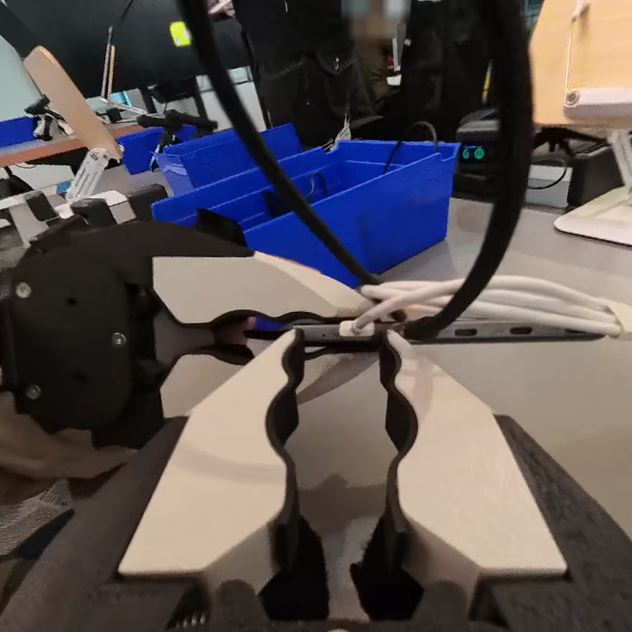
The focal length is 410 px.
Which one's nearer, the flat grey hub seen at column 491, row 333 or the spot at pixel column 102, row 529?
the spot at pixel column 102, row 529
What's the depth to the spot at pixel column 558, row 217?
487 mm
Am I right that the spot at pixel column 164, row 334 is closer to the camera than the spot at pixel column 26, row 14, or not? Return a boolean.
true
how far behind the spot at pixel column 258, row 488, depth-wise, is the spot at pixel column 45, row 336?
98 mm
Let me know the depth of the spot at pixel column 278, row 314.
164 mm
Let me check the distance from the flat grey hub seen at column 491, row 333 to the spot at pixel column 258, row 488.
108 mm
